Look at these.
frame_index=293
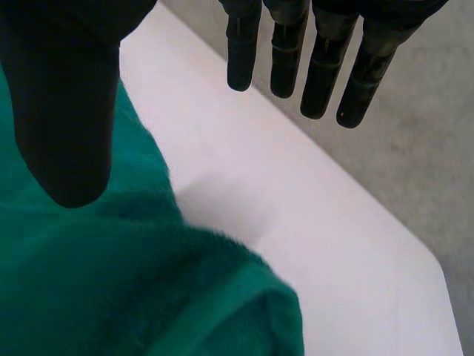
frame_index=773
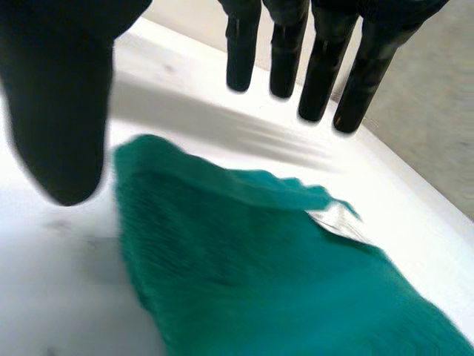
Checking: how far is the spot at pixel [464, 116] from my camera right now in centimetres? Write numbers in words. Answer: fifty-nine centimetres
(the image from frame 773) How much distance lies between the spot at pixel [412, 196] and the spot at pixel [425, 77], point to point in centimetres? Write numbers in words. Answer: thirty-four centimetres
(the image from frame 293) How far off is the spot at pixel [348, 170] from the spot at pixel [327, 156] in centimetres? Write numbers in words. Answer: six centimetres
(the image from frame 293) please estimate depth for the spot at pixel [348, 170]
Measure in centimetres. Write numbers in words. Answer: sixty-six centimetres
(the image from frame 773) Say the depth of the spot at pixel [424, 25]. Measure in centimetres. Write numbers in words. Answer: sixty-eight centimetres
